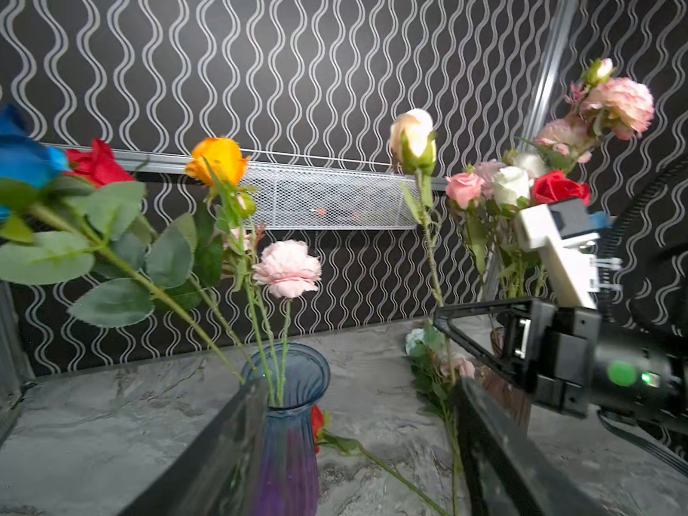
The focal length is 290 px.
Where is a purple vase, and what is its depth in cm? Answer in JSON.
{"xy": [287, 484], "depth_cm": 34.0}
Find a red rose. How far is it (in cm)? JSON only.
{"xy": [554, 188], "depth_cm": 35.2}
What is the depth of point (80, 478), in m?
0.401
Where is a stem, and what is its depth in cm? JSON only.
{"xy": [390, 470], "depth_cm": 46.5}
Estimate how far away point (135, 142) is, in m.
0.516
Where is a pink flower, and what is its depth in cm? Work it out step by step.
Position in the image: (287, 269)
Edges: (253, 269), (320, 269)
Size in pixels = 320 - 253 = 67 px
Real size ≈ 7.9 cm
Depth = focal length × real size / size in pixels = 290 × 7.9 / 67 = 34.2 cm
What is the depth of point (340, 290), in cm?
79.5
